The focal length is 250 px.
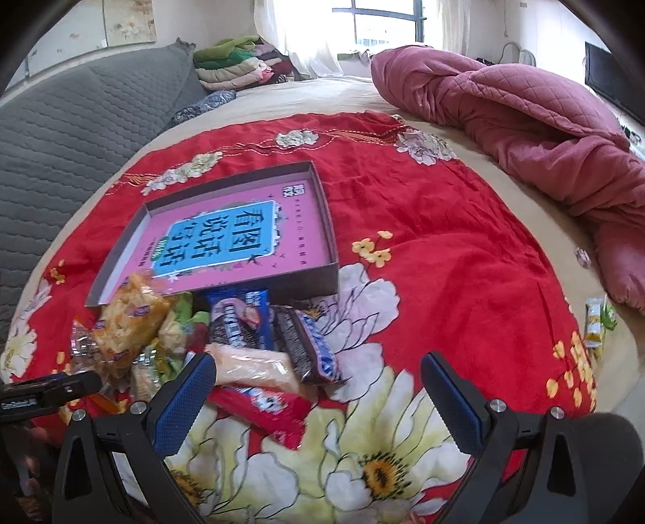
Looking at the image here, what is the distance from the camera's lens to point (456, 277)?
20.9 cm

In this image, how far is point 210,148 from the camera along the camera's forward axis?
505mm

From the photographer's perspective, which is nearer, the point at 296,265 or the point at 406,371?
the point at 406,371

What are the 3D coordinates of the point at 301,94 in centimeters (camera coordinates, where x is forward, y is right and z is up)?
(88.2, -8.0, 84.5)

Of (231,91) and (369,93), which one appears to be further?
(231,91)

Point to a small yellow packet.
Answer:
(594, 327)

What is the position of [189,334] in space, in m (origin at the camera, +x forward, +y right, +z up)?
(0.180, -0.107, -0.043)

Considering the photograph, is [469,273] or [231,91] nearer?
[469,273]

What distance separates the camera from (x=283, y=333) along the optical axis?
0.176 m

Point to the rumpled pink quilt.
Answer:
[524, 129]

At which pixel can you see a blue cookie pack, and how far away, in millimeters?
(241,319), 181 millimeters

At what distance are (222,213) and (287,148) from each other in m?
0.212

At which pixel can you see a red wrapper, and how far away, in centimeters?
(265, 407), 13.8 centimeters

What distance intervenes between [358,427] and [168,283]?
0.241 metres

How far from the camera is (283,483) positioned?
0.390ft

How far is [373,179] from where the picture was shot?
0.340m

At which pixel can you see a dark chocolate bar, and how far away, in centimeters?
[310,343], 16.4 centimeters

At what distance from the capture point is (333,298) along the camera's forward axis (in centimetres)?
21.5

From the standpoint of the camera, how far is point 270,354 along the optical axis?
165 millimetres

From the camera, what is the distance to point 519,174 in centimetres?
35.5

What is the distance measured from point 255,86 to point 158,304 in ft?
6.206

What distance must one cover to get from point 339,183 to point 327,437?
31.0 cm
